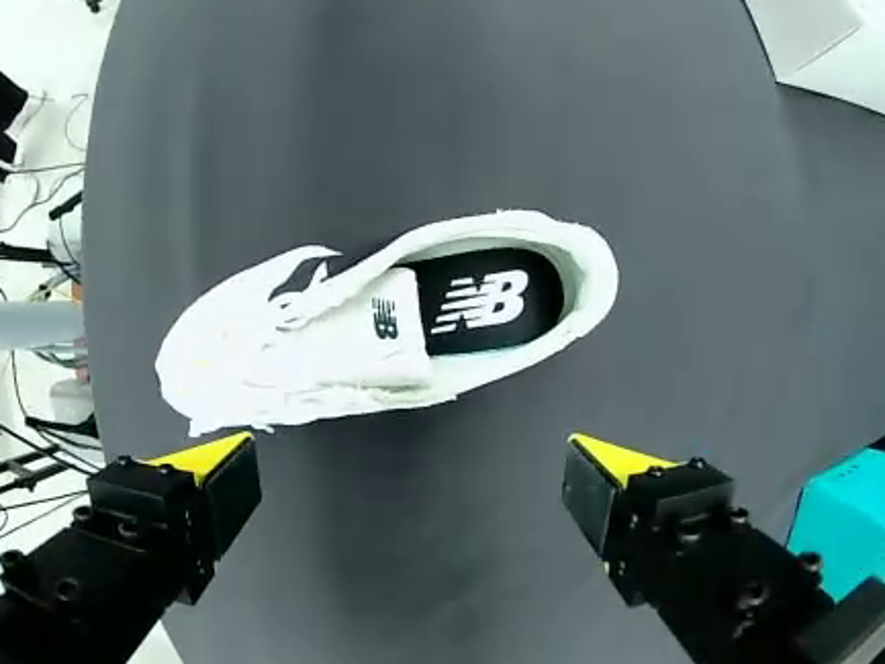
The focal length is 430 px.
Suppose a coordinate system puts the black insole at a higher x than the shoe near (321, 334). Toward which image side, right or left, does x increase?
A. right B. left
Answer: A. right
Counting the black insole and the shoe, how many lie further right in the image than the shoe: none or one?
A. none B. one
Answer: B. one
